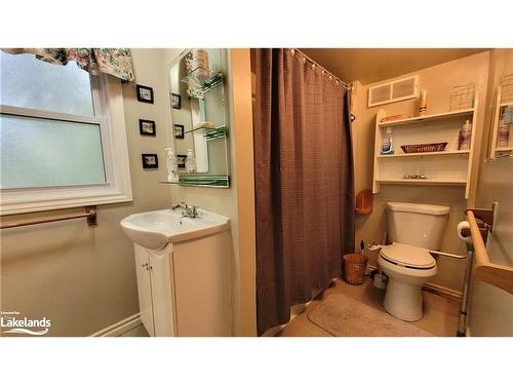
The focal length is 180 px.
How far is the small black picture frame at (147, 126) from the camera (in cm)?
129.3
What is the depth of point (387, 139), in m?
1.654
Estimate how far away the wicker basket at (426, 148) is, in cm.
148.6
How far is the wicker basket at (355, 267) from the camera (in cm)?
172.8
